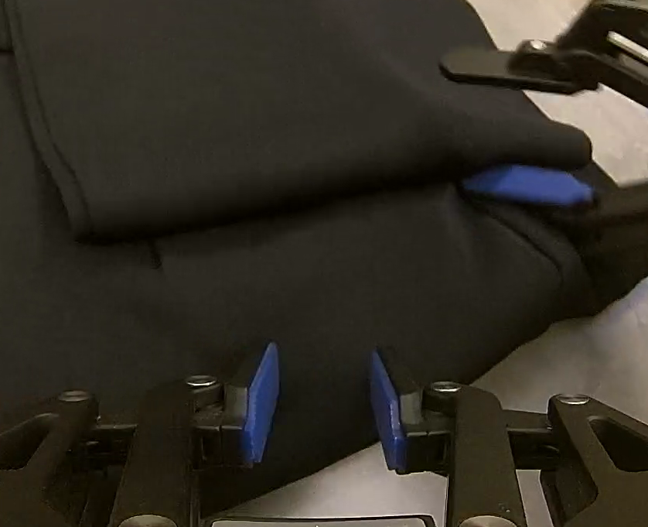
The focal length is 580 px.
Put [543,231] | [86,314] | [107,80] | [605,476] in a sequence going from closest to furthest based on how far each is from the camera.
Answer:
[605,476], [86,314], [107,80], [543,231]

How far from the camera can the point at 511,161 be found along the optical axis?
0.232 metres

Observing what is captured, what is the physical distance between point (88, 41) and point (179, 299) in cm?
10.9

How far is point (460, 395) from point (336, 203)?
0.114 meters

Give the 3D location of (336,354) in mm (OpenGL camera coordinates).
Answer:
(4, -25, -160)

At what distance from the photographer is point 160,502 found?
67 millimetres

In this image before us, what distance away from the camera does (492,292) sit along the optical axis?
20.3cm

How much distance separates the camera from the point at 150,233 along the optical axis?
167 mm

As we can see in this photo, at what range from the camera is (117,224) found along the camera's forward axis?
16.0cm

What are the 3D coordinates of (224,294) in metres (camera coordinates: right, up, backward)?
(-0.028, -0.009, -0.164)

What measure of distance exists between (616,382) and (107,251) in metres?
0.222

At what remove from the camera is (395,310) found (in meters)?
0.176

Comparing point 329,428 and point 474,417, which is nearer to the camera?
point 474,417

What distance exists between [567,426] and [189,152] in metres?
0.140

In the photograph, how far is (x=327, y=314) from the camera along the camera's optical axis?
166mm

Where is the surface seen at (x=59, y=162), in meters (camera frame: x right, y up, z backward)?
(-0.081, 0.030, -0.163)

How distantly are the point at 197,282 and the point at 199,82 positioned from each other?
8.2 cm

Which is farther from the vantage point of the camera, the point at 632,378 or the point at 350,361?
the point at 632,378

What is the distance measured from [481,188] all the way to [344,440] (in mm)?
122

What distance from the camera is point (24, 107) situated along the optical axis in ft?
0.572

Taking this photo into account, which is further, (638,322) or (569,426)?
(638,322)

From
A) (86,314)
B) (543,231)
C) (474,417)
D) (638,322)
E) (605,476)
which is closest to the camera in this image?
(605,476)

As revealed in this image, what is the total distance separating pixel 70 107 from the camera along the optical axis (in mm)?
174
